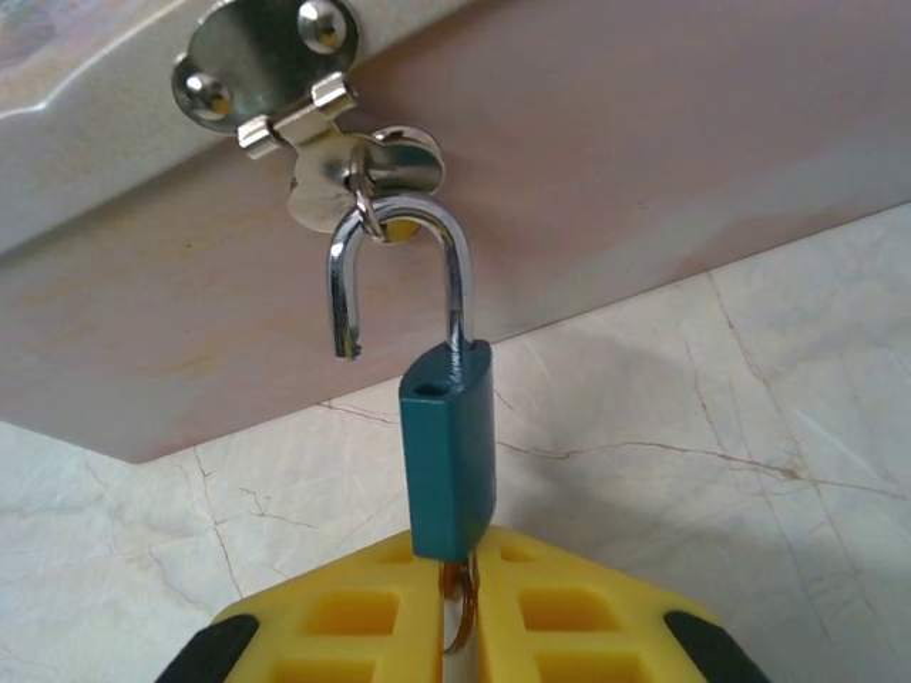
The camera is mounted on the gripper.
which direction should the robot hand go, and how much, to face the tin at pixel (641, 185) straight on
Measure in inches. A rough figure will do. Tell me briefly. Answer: Just 1 inch to the right and 2 inches up.
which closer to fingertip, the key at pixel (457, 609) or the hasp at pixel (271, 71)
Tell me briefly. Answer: The key is nearest.
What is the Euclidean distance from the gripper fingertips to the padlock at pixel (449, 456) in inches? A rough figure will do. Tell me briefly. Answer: 1 inch, roughly.
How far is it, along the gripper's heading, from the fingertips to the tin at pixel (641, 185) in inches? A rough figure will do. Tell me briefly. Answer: 1 inch more.
